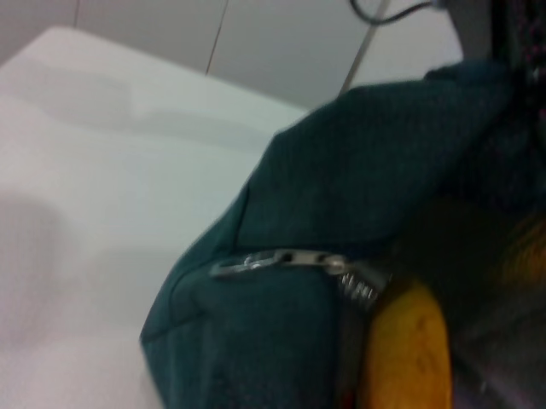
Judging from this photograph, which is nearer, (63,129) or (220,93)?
(63,129)

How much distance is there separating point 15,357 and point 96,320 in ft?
0.140

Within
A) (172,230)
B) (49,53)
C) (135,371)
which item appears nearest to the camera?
(135,371)

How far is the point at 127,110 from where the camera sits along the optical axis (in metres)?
0.462

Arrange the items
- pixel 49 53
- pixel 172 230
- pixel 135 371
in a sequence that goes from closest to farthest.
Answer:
1. pixel 135 371
2. pixel 172 230
3. pixel 49 53

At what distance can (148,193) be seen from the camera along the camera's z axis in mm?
377

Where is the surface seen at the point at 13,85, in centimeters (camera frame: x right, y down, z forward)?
(-21.5, -9.8, 42.2)

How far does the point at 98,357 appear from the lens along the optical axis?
0.258m

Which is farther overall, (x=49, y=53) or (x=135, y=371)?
(x=49, y=53)

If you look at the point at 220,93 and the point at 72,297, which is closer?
the point at 72,297

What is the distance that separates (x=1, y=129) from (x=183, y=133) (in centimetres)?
14.8

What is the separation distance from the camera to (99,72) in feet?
1.639

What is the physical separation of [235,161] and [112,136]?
106mm

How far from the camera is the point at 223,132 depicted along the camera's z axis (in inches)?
19.67

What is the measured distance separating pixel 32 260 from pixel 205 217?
0.125 m

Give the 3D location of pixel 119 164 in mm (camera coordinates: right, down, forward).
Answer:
(-120, -31, 392)

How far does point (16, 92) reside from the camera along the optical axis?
416 millimetres

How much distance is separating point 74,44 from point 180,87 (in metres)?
0.112

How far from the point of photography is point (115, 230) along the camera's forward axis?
13.14 inches

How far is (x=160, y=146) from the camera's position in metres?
0.435

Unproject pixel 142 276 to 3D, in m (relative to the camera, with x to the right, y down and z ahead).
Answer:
(-0.082, 0.042, 0.311)

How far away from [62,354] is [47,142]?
186 mm

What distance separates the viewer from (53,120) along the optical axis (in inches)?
15.93
